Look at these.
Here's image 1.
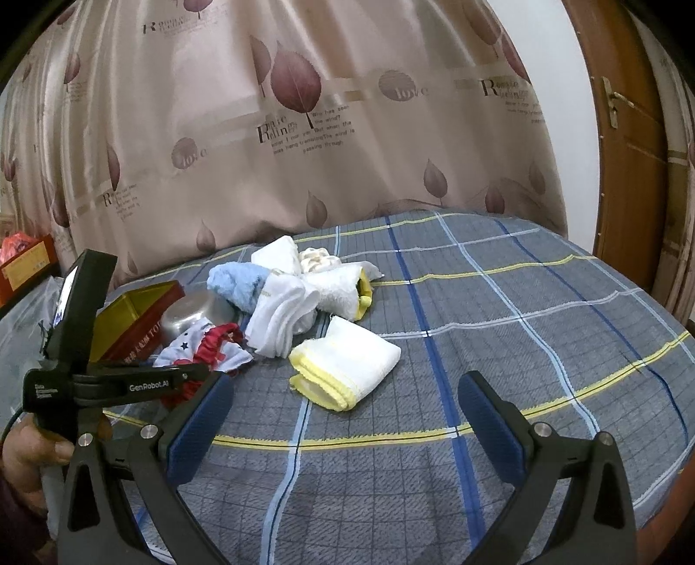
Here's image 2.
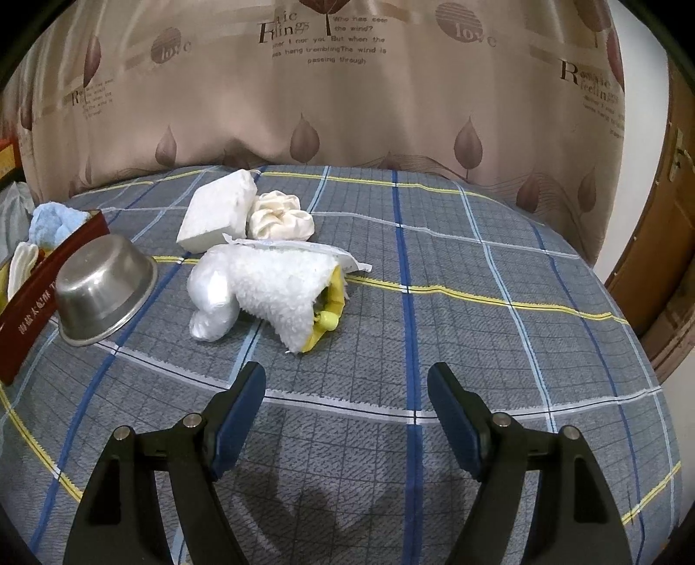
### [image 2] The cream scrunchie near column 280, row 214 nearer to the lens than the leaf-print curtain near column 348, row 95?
Yes

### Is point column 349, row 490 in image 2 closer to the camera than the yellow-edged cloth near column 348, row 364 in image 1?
Yes

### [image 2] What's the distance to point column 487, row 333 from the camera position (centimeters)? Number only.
18.4

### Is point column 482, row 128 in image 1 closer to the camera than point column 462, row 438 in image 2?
No

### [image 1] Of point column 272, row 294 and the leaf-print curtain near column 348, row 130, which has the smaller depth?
point column 272, row 294

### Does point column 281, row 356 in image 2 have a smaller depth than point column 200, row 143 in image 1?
Yes

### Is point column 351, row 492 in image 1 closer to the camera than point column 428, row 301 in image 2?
Yes

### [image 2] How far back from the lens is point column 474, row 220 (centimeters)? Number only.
31.7

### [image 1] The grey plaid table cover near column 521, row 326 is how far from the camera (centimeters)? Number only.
21.6

